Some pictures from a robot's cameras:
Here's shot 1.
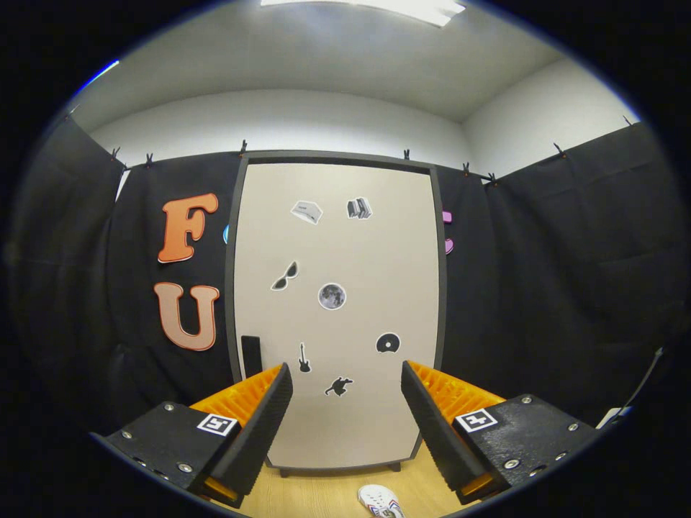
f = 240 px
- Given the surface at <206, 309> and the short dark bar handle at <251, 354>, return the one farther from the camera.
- The surface at <206, 309>, I'd say.
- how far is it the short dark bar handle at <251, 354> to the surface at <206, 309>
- Straight line: 58.0 cm.
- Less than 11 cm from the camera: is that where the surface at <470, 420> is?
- yes
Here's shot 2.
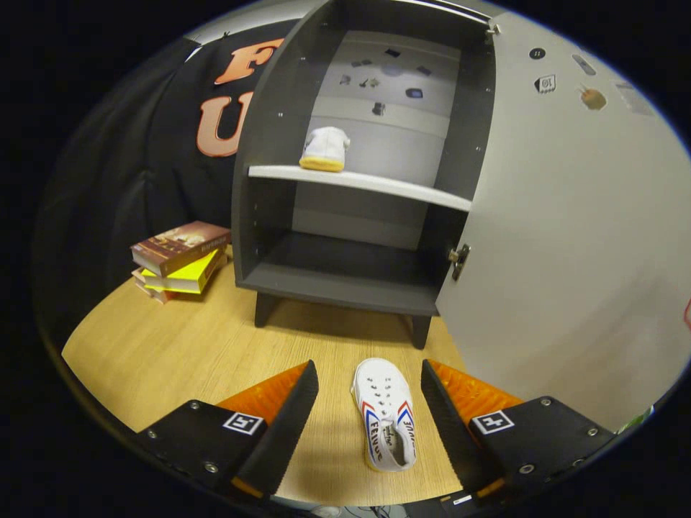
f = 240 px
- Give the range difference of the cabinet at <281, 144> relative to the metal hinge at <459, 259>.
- Roughly 6.4 cm farther from the camera.
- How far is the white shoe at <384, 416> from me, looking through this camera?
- The white shoe at <384, 416> sits about 23.9 cm away.
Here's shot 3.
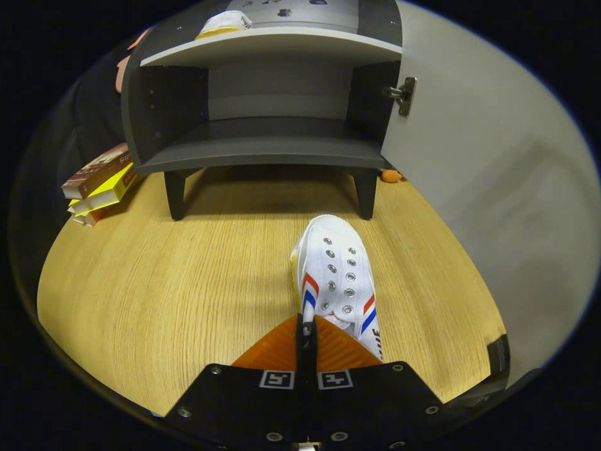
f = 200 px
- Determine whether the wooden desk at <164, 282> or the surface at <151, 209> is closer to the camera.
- Should be the wooden desk at <164, 282>.
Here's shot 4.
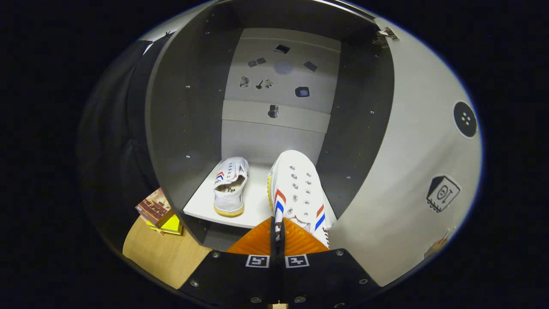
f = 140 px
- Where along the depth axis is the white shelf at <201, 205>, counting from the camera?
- I'd estimate 25.5 cm.
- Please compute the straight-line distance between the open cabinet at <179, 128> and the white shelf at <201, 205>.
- It's about 18.4 cm.
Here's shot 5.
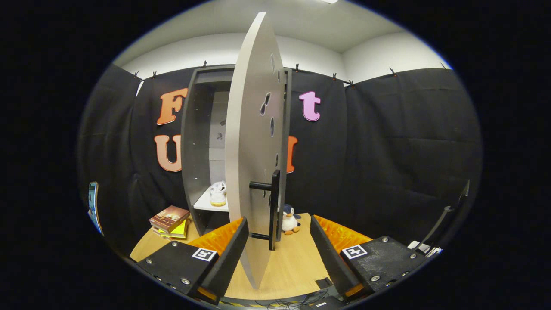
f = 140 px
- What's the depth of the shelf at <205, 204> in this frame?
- Looks like 48.3 cm.
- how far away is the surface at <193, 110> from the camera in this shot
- Looks like 43.8 cm.
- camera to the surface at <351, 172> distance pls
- Depth: 104.5 cm.
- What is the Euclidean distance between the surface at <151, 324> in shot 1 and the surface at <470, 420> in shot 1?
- I'd say 105.7 cm.
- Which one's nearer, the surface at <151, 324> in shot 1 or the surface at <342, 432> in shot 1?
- The surface at <342, 432> in shot 1, I think.
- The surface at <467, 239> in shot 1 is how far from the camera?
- Around 102.1 cm.
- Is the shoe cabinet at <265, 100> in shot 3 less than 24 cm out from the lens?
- no
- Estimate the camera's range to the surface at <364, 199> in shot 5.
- The surface at <364, 199> in shot 5 sits about 89.7 cm away.
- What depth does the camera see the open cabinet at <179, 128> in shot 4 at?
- That's 20.7 cm.
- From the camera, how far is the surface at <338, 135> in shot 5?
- Around 105.5 cm.
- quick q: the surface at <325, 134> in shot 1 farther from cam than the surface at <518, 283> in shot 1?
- yes
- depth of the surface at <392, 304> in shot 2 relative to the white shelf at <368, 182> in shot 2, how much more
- 6.2 cm.
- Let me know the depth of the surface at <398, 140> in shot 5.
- About 63.9 cm.
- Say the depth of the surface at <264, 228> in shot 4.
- Around 11.2 cm.
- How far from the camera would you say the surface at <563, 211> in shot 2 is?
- About 13.4 cm.
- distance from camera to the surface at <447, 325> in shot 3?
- 18.1 cm from the camera.
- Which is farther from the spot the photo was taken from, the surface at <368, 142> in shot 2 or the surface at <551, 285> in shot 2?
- The surface at <368, 142> in shot 2 is further.
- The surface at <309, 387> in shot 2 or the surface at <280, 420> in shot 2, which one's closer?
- The surface at <280, 420> in shot 2 sits closer.
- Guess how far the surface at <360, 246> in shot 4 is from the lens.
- Looks like 15.5 cm.
